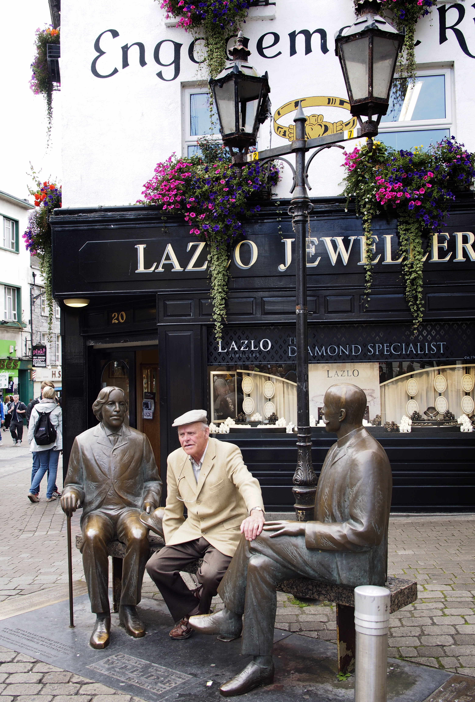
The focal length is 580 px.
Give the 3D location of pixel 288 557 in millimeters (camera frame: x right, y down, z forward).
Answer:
(283, 1139, 3193)

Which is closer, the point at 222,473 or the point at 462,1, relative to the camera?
the point at 222,473

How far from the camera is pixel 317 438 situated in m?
7.93

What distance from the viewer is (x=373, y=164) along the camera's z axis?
7.57m

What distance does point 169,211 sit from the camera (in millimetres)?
7895

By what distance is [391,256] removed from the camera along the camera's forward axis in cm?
777

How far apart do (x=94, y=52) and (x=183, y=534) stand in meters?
7.55

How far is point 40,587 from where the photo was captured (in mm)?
5270

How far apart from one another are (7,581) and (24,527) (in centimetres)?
229

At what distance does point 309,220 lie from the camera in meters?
6.42

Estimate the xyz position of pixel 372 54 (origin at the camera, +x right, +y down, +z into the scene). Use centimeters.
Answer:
(100, -220, 429)

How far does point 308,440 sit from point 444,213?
14.3 ft

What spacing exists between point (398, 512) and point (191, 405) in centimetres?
313

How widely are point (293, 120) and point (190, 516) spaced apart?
5.29m

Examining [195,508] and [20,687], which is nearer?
[20,687]

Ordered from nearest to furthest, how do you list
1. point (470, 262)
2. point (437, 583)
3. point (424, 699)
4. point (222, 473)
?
point (424, 699)
point (222, 473)
point (437, 583)
point (470, 262)

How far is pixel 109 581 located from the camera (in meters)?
5.46

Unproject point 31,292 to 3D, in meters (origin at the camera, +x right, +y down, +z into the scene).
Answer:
(-11.97, -3.39, 33.66)

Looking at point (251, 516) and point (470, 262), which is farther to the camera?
point (470, 262)

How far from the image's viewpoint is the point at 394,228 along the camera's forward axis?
7.79 meters

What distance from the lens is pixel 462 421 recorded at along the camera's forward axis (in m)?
7.96

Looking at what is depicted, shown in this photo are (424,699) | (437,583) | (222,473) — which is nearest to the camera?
(424,699)

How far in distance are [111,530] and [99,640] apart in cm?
72
